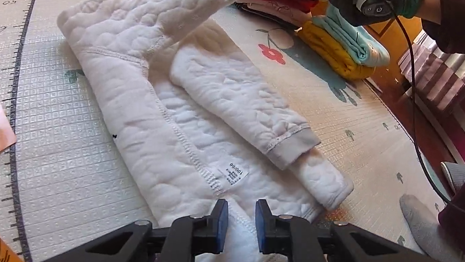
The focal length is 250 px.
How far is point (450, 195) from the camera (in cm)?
52.3
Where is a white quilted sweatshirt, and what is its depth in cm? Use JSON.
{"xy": [199, 125], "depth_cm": 22.0}
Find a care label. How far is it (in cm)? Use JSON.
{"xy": [233, 172], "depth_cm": 20.6}
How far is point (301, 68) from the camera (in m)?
0.45
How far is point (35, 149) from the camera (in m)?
0.14
